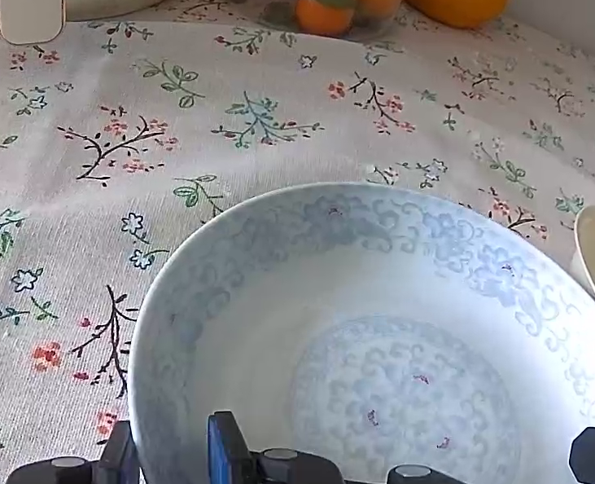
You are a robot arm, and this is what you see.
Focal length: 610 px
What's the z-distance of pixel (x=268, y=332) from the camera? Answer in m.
0.183 metres.
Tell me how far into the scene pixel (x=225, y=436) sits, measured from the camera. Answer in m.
0.119 metres.
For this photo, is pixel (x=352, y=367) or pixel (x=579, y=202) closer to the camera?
Pixel (x=352, y=367).
